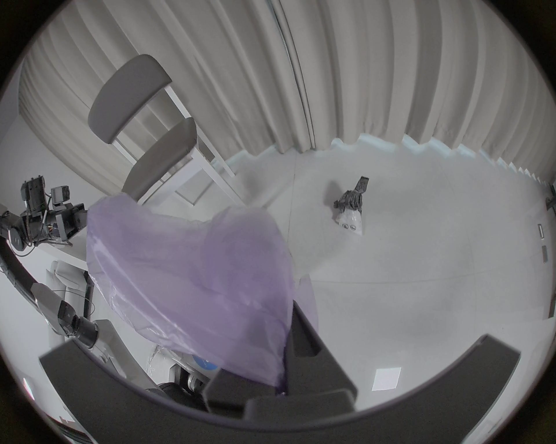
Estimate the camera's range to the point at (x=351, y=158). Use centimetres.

Approximately 68.6 cm.

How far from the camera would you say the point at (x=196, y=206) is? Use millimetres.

Approximately 889 mm.

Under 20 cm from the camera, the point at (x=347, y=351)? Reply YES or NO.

NO.

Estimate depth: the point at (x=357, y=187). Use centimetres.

Approximately 43.0 cm.

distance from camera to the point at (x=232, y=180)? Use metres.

Approximately 0.878 m.

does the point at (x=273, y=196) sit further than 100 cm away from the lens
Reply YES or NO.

NO.

